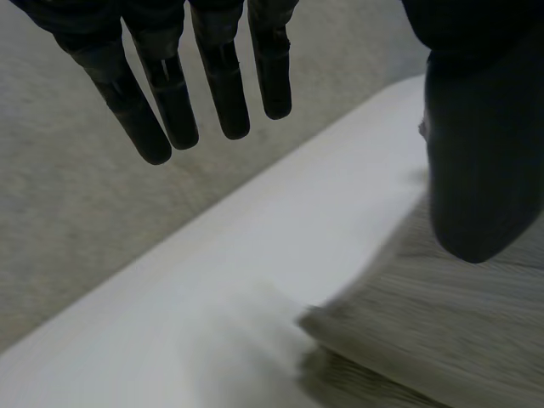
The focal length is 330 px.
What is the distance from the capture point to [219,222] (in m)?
0.593

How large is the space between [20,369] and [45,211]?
240 millimetres

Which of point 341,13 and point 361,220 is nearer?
point 361,220

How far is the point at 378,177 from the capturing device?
0.475 meters

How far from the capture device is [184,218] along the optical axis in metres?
0.672

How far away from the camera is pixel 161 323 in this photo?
1.264 ft

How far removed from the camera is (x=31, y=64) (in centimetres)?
52.1

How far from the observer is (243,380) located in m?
0.258

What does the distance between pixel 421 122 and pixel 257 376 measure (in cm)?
51.2

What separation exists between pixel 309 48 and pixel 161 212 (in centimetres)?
51.2

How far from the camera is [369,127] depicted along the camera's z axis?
0.692 metres

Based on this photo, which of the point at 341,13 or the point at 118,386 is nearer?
the point at 118,386

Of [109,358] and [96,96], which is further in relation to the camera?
[96,96]

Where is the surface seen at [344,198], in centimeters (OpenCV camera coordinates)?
(9.8, -1.1, 45.7)

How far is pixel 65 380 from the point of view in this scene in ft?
1.223

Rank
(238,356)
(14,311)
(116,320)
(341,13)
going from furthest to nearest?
(341,13) → (14,311) → (116,320) → (238,356)

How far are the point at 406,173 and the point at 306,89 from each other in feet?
1.429

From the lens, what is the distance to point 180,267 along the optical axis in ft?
1.644

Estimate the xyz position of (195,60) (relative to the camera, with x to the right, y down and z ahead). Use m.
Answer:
(-0.151, -0.288, 0.654)

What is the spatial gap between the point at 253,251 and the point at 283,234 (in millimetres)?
45

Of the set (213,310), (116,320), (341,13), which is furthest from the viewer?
(341,13)

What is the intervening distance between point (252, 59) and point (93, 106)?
333 millimetres

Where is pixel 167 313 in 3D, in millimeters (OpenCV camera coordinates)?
(-126, 128, 401)
